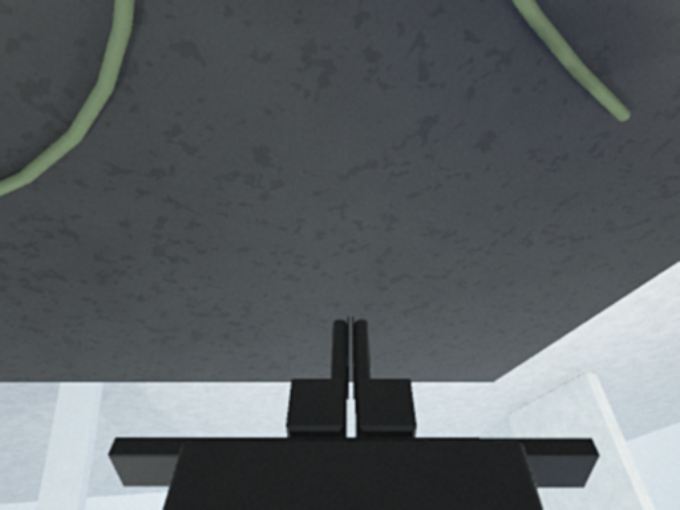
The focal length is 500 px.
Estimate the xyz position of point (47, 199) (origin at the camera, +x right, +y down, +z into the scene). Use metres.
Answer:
(-0.154, -0.029, 0.261)

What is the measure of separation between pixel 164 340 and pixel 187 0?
29.3 centimetres

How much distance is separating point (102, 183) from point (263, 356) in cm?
25.0

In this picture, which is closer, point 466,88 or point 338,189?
point 466,88

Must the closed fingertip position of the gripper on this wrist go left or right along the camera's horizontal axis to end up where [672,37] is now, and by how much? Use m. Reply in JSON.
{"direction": "right", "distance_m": 0.149}

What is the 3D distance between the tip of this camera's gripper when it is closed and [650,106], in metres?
0.212

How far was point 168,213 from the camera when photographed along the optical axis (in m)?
0.282

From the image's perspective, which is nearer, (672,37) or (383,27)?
(383,27)

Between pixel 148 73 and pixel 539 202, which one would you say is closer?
pixel 148 73

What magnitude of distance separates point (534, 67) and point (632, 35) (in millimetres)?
44

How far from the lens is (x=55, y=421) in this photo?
65.84 inches

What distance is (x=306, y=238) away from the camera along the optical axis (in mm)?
318

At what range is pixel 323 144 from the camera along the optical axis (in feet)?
0.832

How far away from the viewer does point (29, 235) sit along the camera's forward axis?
0.926ft

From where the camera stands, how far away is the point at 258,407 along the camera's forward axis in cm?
260.9

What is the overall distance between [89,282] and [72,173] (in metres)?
0.104

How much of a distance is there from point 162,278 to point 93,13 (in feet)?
0.608

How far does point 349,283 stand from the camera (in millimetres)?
373

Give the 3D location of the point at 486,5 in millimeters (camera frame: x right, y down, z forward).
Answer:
(60, -102, 203)

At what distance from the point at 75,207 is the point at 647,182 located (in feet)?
1.127

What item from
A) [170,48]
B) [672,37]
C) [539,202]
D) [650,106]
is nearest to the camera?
[170,48]

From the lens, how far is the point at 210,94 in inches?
8.69

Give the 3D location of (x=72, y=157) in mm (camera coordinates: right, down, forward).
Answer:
(-129, -47, 240)

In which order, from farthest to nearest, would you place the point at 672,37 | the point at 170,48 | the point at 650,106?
1. the point at 650,106
2. the point at 672,37
3. the point at 170,48

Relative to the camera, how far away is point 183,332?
0.403 metres

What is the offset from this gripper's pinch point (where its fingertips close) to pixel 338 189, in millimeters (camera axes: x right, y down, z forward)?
(-5, -65, 113)
